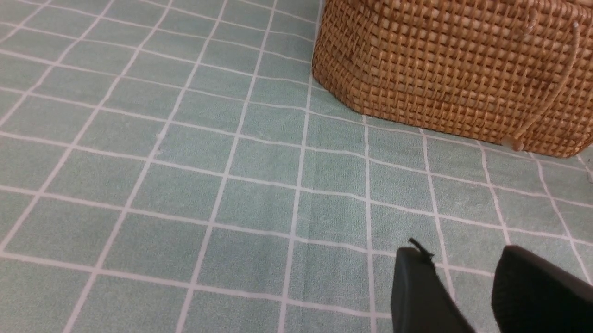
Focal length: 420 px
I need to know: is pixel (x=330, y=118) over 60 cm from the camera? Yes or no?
No
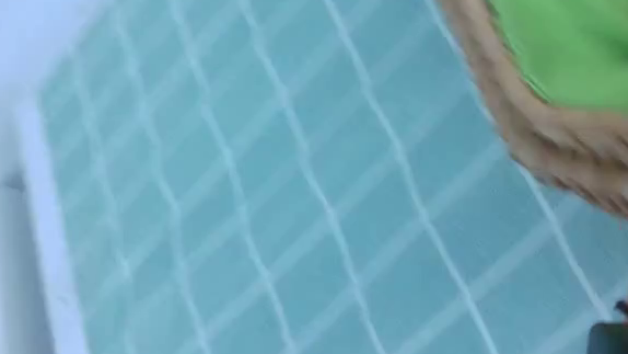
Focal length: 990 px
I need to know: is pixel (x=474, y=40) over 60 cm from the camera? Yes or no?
No
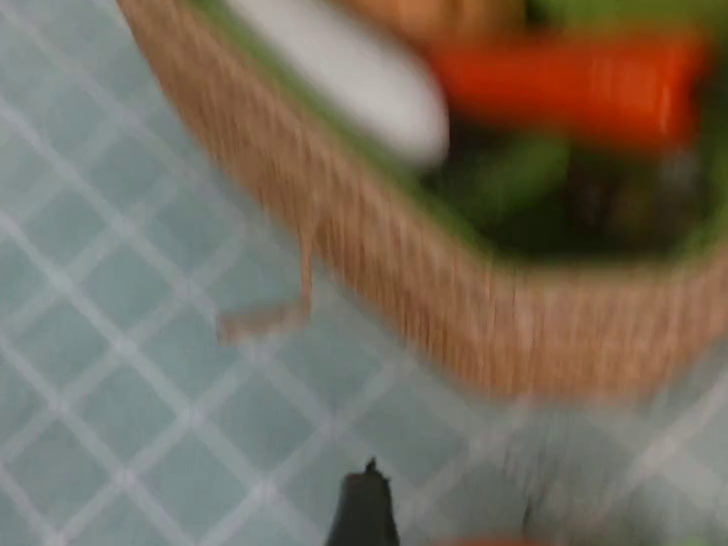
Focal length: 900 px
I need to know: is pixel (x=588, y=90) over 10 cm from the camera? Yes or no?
Yes
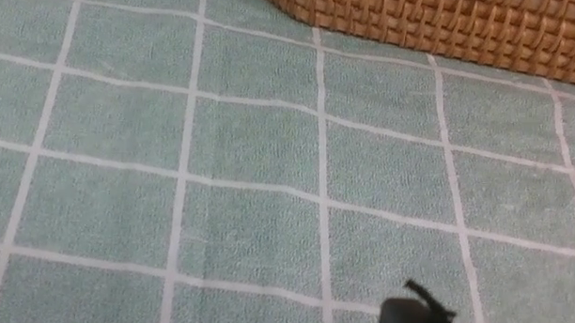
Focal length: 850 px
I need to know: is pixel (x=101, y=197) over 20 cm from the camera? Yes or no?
Yes
